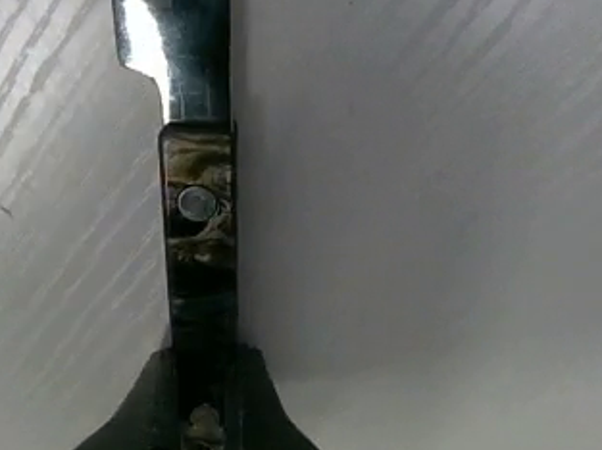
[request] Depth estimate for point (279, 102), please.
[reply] 12.8 cm
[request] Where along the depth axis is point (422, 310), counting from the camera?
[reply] 14.8 cm
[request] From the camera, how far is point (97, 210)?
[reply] 13.5 cm
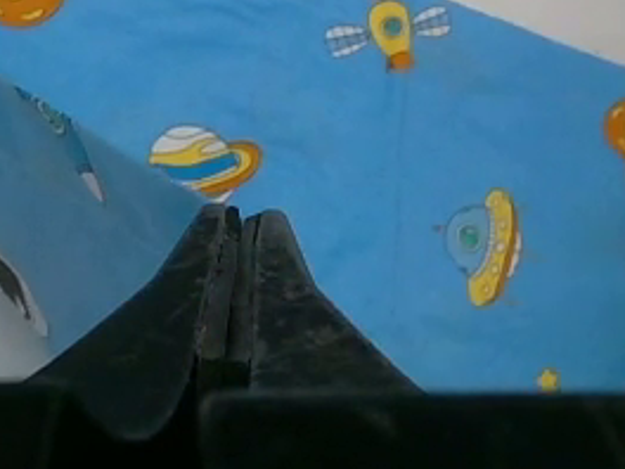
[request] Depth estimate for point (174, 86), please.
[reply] 38.1 cm
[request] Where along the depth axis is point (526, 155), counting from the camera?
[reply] 45.2 cm
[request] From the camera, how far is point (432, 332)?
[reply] 41.1 cm
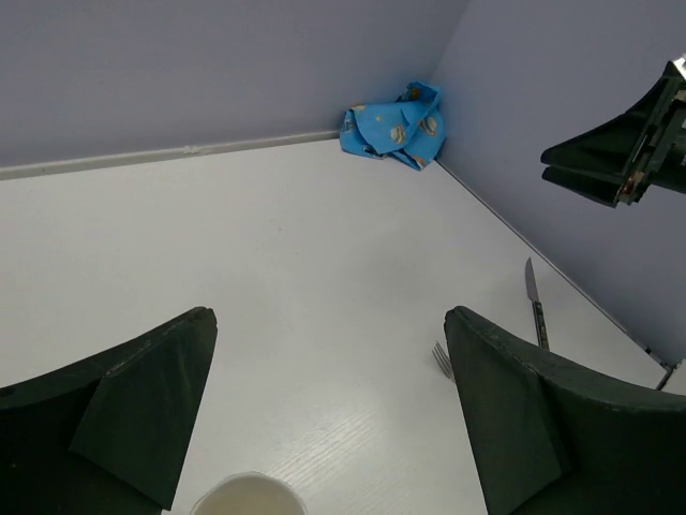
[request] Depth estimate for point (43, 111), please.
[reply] 53.0 cm
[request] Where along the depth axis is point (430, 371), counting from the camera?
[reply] 53.3 cm
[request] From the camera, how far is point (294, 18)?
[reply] 64.0 cm
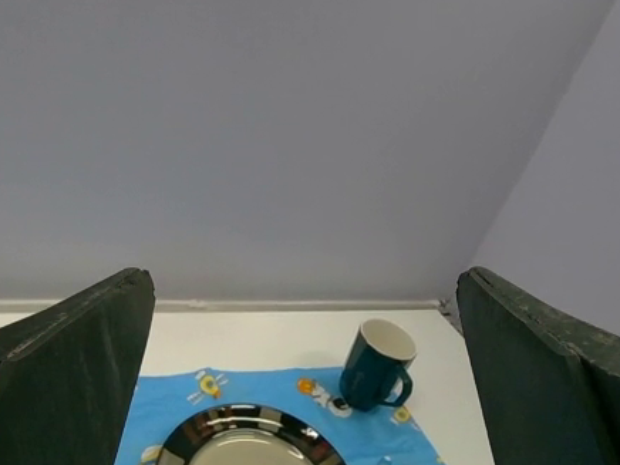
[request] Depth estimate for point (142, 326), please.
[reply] 14.6 cm
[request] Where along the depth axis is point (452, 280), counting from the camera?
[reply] 113.4 cm
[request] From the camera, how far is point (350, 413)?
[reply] 76.1 cm
